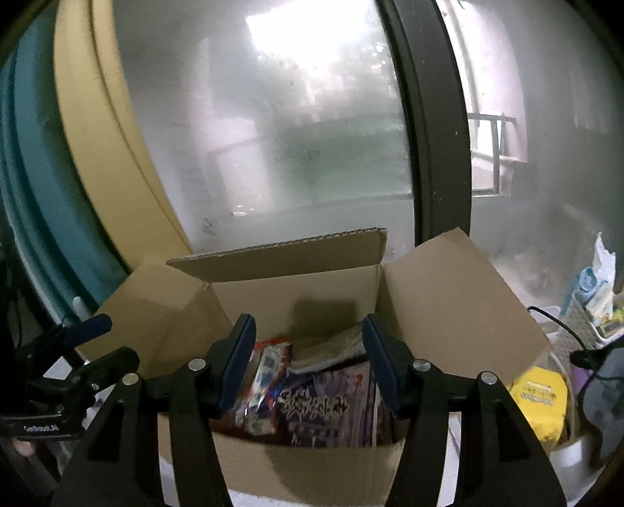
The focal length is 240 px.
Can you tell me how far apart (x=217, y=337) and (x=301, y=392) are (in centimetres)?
18.0

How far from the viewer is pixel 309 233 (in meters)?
0.376

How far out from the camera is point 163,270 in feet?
1.083

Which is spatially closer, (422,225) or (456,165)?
(456,165)

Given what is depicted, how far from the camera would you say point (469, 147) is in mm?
219

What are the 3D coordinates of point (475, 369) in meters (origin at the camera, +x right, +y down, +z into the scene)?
(0.119, 0.081, 0.126)

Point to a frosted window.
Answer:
(304, 129)

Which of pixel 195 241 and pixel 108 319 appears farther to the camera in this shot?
pixel 195 241

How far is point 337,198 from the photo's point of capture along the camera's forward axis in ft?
1.123

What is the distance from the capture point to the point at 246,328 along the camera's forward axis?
10.0 centimetres

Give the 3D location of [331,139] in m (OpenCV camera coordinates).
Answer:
(0.031, -0.157, 0.298)

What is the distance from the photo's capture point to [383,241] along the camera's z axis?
9.25 inches

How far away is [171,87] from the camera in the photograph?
0.854 ft

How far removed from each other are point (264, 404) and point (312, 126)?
1.146 ft

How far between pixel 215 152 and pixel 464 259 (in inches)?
14.07

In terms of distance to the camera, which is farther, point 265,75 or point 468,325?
point 265,75

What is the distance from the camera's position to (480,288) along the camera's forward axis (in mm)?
175

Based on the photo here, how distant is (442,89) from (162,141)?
40.8 cm
